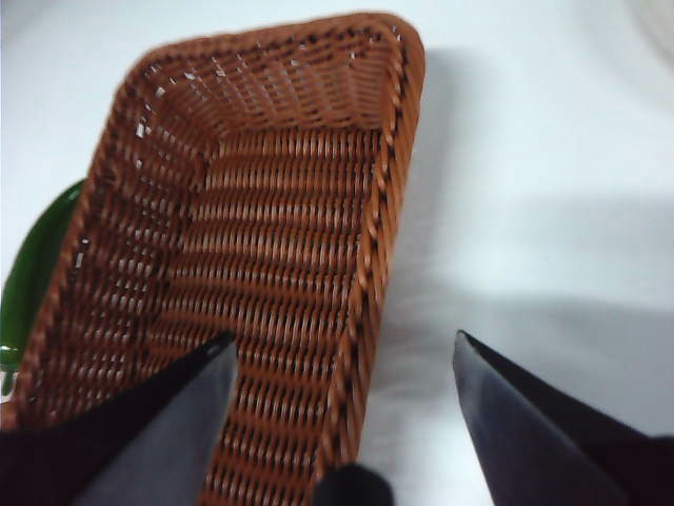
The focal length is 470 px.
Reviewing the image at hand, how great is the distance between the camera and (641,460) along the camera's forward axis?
0.064 metres

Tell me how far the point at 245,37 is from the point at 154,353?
189mm

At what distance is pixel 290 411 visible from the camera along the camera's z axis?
24.3 cm

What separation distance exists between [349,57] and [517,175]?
0.344 ft

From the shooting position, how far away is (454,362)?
133 mm

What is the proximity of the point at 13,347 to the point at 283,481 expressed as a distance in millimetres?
192

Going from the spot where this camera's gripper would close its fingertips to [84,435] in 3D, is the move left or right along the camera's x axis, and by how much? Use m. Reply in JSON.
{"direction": "left", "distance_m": 0.040}

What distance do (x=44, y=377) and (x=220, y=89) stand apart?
0.188 m

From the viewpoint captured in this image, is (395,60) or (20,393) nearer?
(395,60)

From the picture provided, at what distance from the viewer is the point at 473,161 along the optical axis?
25.7cm

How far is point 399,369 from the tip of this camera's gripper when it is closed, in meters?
0.115

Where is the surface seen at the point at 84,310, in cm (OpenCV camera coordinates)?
(-14.5, 3.3, 26.6)

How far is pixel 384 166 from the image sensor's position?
0.204 meters

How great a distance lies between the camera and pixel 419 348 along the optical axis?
239 mm

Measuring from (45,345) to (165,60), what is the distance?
17.2 centimetres

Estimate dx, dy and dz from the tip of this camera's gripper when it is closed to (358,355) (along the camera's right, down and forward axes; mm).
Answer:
(5, 15, 55)

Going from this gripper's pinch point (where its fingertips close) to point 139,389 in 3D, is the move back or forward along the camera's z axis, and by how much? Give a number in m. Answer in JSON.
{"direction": "back", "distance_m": 0.039}

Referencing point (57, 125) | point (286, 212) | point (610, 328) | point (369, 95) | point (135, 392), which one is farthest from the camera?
point (57, 125)

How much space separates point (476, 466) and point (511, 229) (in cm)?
11.3

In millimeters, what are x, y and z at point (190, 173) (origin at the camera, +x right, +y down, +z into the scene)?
(-102, -52, 314)

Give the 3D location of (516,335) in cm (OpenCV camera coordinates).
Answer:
(8.0, 4.0, 22.4)

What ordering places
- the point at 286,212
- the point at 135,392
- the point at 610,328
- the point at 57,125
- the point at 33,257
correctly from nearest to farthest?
the point at 135,392
the point at 610,328
the point at 286,212
the point at 33,257
the point at 57,125

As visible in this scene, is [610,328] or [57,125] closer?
[610,328]

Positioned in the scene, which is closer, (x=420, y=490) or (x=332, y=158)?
(x=420, y=490)

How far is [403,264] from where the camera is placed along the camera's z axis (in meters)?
0.254

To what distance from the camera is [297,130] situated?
29.9 cm

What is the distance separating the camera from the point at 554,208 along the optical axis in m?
0.233
